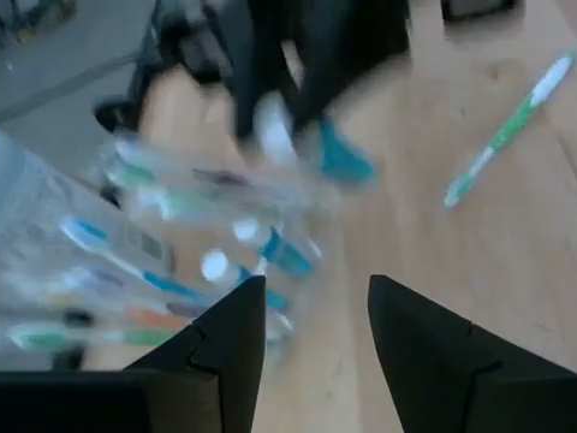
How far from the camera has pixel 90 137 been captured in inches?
88.89

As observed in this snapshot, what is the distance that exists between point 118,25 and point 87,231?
3137mm

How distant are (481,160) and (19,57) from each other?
13.846 ft

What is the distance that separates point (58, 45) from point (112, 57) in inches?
36.38

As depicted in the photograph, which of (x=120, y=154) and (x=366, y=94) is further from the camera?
(x=366, y=94)

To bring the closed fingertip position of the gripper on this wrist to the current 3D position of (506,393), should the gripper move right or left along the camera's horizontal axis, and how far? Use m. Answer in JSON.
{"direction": "right", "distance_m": 0.021}

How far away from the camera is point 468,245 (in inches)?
12.07

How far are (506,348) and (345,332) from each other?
0.844ft

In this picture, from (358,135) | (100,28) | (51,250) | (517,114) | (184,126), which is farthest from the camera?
(100,28)

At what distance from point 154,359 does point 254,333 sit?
0.025m

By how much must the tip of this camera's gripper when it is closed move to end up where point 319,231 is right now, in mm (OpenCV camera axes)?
(21, -6, 258)

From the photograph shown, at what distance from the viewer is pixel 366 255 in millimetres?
338

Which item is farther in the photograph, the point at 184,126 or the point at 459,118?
the point at 184,126

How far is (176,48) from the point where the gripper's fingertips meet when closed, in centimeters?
18.6

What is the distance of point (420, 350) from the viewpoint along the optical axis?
76 millimetres

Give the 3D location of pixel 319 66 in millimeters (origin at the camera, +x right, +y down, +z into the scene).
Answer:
(12, -60, 157)

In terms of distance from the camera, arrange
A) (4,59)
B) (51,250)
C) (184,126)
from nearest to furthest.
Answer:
(51,250) < (184,126) < (4,59)

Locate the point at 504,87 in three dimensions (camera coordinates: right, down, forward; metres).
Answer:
(0.198, -0.119, 0.360)

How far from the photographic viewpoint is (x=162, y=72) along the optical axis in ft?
2.050

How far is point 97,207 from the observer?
1.129 ft

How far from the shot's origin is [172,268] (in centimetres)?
42.1

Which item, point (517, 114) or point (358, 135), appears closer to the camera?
point (517, 114)

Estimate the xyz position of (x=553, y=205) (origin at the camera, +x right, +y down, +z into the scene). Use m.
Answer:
(0.199, -0.009, 0.295)

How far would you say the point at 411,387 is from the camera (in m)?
0.079

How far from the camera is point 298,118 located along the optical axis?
0.513 feet

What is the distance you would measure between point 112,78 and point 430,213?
2.652 metres

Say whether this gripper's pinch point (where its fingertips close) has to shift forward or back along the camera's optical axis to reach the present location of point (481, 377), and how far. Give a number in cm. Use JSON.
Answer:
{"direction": "back", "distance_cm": 5.2}
